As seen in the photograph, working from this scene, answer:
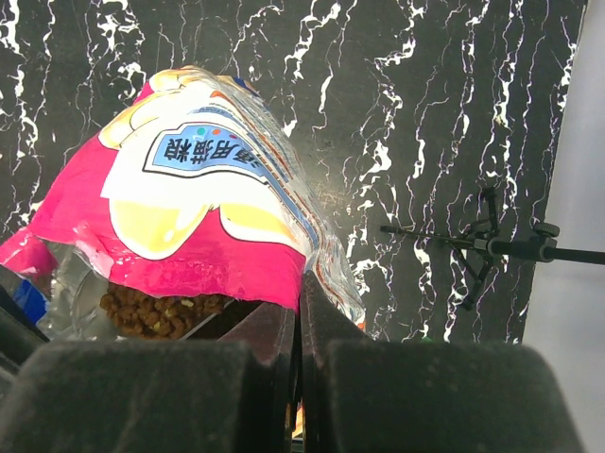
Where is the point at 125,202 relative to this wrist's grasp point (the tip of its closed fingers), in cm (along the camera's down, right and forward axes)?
(-3.2, -7.5, 1.0)

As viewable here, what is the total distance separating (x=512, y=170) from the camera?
0.51 metres

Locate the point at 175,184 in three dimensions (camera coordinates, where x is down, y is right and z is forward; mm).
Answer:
(-20, -55, 160)

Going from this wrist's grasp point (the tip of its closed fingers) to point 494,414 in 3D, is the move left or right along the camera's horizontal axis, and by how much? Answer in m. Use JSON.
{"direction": "right", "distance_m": 0.017}

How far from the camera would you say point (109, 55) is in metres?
0.42

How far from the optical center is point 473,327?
51.2 cm

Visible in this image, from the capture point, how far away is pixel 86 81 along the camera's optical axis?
1.362ft

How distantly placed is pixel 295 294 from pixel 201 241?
0.05m

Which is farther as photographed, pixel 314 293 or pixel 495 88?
pixel 495 88

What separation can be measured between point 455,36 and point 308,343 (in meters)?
0.54

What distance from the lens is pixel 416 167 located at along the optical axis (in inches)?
19.24

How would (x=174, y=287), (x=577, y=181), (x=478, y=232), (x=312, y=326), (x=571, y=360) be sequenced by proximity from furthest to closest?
(x=577, y=181)
(x=571, y=360)
(x=478, y=232)
(x=174, y=287)
(x=312, y=326)

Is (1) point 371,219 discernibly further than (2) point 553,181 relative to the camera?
No

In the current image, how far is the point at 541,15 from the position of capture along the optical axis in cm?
51.4

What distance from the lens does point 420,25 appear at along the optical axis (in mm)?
483

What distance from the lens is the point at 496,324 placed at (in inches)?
20.41

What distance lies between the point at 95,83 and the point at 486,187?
50.8cm

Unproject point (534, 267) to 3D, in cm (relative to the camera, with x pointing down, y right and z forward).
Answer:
(5.3, 33.2, 52.7)

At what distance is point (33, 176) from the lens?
40.9 centimetres

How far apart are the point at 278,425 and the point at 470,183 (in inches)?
20.04

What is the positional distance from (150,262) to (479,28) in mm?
545

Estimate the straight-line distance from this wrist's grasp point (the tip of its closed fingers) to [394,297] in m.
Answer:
0.37

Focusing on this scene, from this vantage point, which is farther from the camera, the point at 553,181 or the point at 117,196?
the point at 553,181

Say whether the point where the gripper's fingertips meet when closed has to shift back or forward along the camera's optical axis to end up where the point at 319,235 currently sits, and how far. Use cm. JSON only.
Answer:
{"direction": "forward", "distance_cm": 3.0}

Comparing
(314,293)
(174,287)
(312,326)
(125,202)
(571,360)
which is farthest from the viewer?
(571,360)

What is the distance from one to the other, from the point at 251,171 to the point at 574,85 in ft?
1.91

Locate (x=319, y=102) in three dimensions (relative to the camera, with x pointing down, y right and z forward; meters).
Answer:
(-0.160, 0.021, 0.463)
